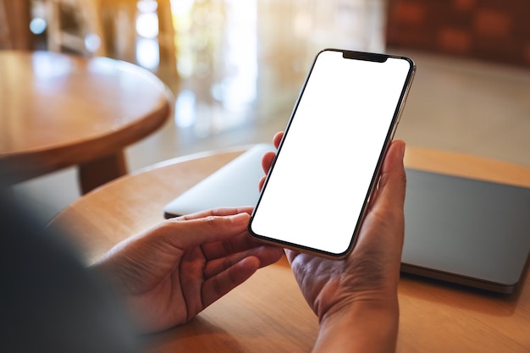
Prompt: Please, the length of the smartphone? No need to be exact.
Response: Approx. 0.16 metres.

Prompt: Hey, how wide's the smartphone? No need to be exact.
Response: Approx. 0.08 metres.

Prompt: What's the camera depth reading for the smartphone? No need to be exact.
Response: Approx. 0.75 metres.

